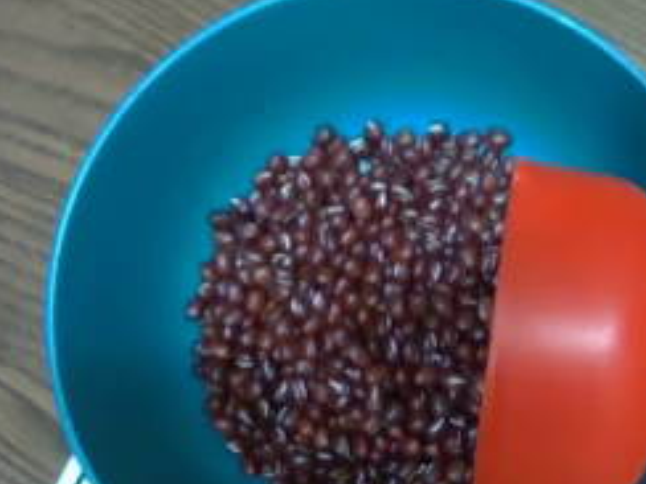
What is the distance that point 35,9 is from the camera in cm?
34.7

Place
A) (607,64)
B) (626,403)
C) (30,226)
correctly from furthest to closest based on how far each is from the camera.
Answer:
(30,226), (607,64), (626,403)

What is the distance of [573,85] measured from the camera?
23.2 cm

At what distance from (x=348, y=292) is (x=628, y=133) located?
92 millimetres

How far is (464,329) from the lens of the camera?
0.25 meters

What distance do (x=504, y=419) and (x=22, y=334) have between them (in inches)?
9.43

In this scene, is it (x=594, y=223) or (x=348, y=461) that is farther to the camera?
(x=348, y=461)

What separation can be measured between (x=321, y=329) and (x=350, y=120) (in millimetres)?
65

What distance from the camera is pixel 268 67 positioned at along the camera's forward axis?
0.24m

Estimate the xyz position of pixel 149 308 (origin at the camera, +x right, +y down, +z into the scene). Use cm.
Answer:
(-4.7, 1.9, 25.5)

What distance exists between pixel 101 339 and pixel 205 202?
0.05m

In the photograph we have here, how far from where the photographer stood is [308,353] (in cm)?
25.4

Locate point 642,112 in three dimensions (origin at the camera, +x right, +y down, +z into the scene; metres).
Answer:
(0.081, -0.034, 0.213)

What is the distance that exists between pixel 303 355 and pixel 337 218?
0.04 m

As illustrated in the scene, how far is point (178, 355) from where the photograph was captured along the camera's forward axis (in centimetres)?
26.3

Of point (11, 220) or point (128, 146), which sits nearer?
point (128, 146)

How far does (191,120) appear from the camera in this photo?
0.24 m

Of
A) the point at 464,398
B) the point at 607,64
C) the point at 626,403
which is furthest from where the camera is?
the point at 464,398

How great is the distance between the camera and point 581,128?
0.24 metres

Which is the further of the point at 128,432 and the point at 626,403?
the point at 128,432

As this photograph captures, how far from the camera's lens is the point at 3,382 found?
1.057 ft

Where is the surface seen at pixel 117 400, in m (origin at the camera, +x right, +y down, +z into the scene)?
(-0.051, 0.041, 0.233)

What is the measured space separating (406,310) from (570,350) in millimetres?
130
